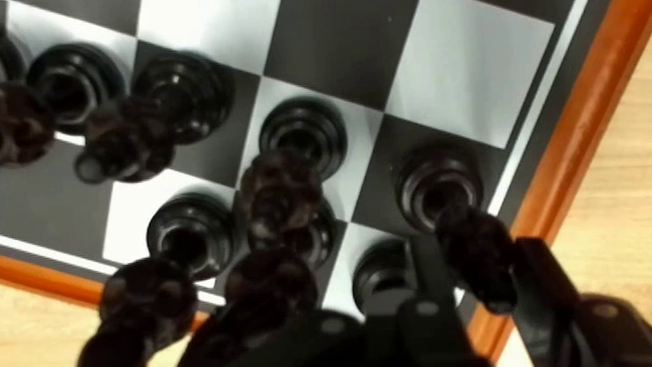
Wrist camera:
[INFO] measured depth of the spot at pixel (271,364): 10.7cm
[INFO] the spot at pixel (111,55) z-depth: 20.7cm
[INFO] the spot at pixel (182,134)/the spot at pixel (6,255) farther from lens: the spot at pixel (6,255)
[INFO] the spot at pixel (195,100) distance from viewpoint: 19.6cm
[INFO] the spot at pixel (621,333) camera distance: 11.5cm
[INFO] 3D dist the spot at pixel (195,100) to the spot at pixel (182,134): 1.1cm
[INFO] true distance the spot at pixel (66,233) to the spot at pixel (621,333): 18.7cm
